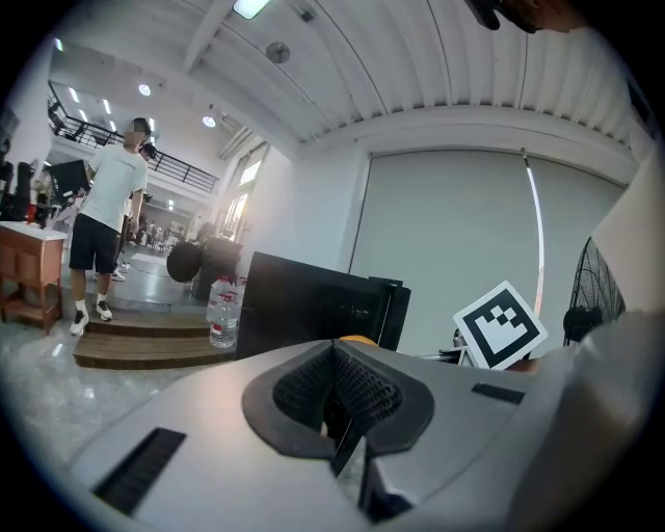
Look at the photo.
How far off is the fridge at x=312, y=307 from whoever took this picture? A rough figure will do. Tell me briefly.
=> The estimated depth of the fridge at x=312, y=307 from the camera is 0.4 m.
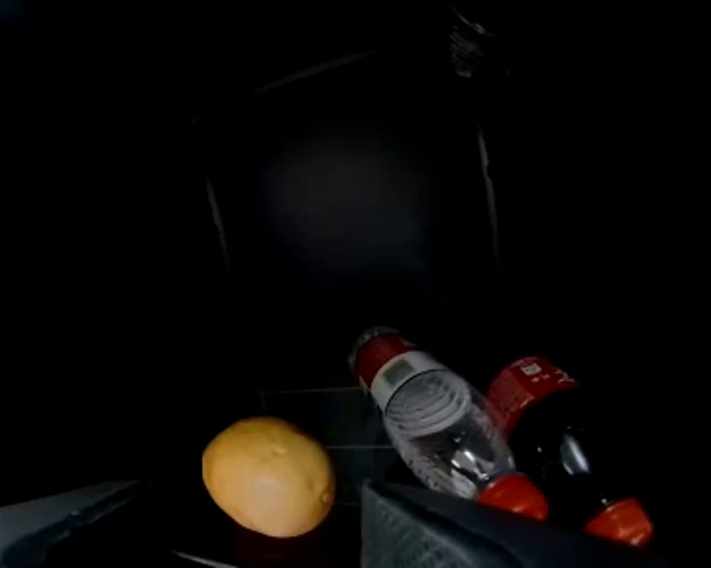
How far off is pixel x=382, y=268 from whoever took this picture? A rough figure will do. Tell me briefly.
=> The estimated depth of pixel x=382, y=268 from the camera is 0.3 m.
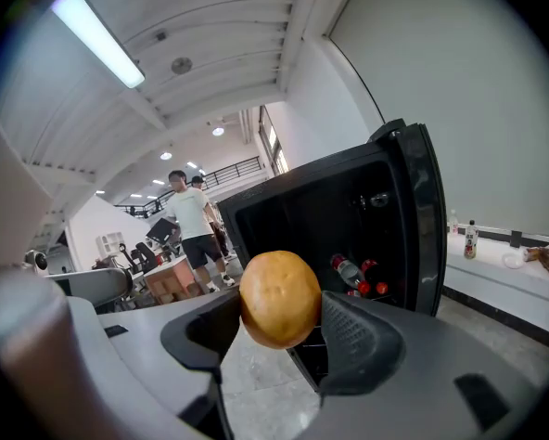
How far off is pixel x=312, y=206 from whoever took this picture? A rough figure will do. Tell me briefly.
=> The estimated depth of pixel x=312, y=206 from the camera is 0.5 m.
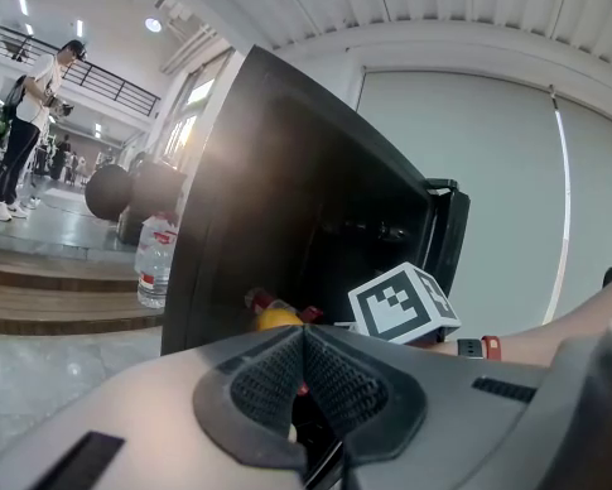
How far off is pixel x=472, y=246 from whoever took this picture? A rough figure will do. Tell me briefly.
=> The estimated depth of pixel x=472, y=246 from the camera is 1.1 m.
